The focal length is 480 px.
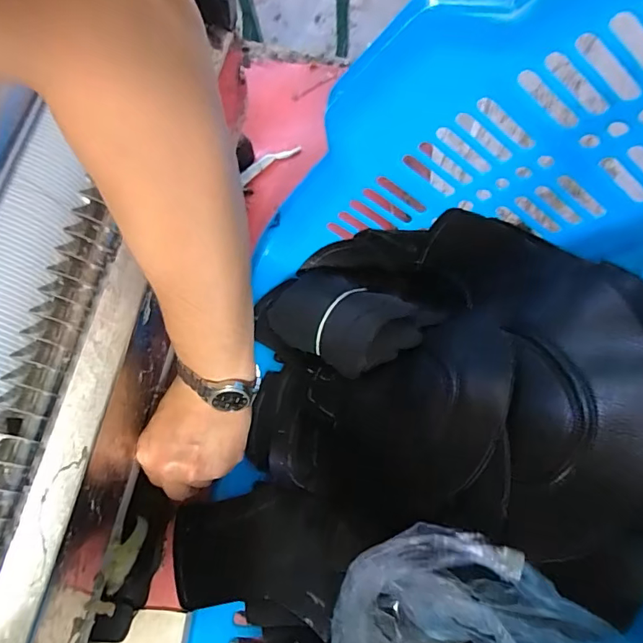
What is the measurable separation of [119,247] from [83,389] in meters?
0.092

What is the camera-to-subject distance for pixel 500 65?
10.37 inches

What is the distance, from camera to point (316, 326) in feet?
1.257

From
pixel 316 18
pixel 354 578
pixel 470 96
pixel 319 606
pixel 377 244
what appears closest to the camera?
pixel 354 578

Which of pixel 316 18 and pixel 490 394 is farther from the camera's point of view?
pixel 316 18

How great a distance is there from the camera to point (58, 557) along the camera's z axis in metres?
0.249

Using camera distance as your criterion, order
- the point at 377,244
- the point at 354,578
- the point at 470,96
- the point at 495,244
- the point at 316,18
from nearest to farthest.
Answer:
1. the point at 354,578
2. the point at 470,96
3. the point at 495,244
4. the point at 377,244
5. the point at 316,18

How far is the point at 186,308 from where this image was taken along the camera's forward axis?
268 mm

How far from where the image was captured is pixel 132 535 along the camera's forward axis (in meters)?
0.370

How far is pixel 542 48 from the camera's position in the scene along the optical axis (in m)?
0.249

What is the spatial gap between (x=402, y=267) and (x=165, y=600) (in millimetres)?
326

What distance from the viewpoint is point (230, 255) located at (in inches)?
9.78

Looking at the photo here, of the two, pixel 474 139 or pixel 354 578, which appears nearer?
pixel 354 578

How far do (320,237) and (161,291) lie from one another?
7.28 inches

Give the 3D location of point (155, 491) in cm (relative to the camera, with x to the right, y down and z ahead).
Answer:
(-13.6, 13.9, 38.4)

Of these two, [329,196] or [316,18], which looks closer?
[329,196]

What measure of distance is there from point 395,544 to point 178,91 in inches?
9.16

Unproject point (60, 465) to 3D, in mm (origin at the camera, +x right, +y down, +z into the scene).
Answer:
(-144, 79, 258)

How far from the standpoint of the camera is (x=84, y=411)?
0.271 metres

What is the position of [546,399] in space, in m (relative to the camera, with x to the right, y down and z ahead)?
(0.116, 0.041, 0.252)

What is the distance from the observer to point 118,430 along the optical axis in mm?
301

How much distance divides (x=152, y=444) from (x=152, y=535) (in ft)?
0.351

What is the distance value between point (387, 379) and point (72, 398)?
203mm
